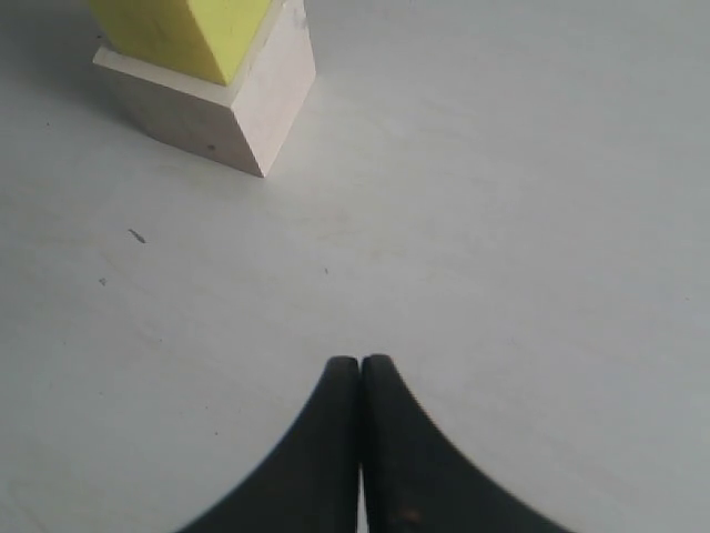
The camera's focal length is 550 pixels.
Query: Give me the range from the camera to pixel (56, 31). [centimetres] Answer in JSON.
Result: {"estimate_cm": 38.5}
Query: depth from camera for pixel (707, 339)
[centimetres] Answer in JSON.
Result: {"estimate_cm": 29.5}
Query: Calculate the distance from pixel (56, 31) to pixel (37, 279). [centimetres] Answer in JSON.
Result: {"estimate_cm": 17.9}
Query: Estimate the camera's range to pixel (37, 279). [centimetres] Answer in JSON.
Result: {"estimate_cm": 32.8}
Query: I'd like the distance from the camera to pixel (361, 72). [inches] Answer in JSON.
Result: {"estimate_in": 14.2}
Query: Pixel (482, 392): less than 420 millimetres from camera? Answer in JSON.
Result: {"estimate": true}
